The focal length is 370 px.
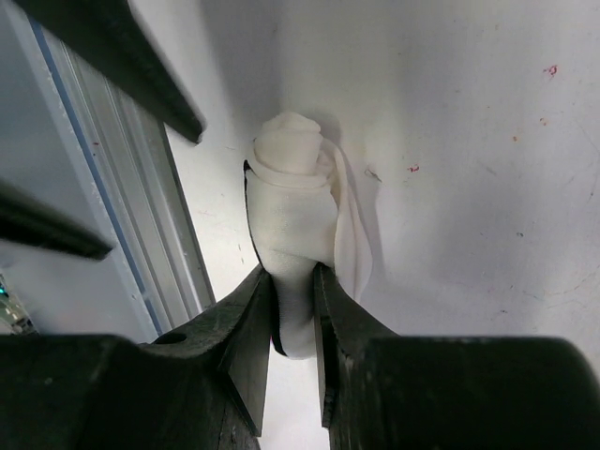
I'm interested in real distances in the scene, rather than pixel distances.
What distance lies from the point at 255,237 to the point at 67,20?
0.076m

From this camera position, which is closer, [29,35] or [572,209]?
[572,209]

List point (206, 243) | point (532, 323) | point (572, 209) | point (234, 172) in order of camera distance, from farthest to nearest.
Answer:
point (206, 243)
point (234, 172)
point (532, 323)
point (572, 209)

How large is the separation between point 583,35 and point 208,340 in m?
0.103

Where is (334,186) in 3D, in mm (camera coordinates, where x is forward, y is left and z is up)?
(126, -9, 13)

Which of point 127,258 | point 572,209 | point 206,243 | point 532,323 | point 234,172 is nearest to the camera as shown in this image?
point 572,209

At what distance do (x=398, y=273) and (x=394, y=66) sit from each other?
7.2cm

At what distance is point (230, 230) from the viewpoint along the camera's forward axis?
186 mm

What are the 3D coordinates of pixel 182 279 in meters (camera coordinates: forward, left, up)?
(0.237, 0.081, -0.036)

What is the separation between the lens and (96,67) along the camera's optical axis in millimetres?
81

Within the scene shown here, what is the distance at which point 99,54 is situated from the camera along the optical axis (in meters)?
0.075

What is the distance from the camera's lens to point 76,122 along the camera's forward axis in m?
0.219

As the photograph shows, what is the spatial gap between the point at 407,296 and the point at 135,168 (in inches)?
6.37

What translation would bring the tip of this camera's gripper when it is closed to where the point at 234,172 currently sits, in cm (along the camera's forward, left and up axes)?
(1.5, 2.7, 4.1)

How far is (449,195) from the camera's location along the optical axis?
11.3cm

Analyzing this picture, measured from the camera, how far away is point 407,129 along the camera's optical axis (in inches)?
4.40

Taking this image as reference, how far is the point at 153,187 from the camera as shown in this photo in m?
0.206

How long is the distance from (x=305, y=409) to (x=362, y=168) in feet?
0.549

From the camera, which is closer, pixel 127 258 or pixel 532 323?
pixel 532 323

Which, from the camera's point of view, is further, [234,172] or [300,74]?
[234,172]

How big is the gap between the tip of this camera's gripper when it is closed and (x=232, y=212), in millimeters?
49

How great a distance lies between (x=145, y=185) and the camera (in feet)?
0.687

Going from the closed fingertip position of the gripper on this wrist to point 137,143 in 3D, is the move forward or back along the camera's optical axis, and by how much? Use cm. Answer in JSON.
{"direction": "forward", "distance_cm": 4.7}

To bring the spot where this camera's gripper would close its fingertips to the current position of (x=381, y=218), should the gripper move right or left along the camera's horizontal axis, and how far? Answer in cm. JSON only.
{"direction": "right", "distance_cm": 3.1}

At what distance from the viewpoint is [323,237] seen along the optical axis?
126 mm

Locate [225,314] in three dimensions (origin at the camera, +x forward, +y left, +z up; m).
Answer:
(0.091, 0.020, -0.023)

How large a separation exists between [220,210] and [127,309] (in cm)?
18.6
